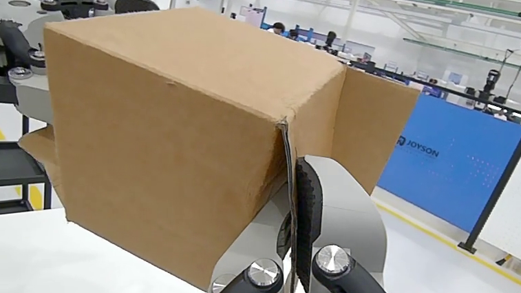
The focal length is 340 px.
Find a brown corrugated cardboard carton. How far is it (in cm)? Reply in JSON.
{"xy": [164, 147], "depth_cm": 11.0}
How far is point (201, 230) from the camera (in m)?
0.122
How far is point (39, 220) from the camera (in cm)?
48.7
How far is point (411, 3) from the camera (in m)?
5.314
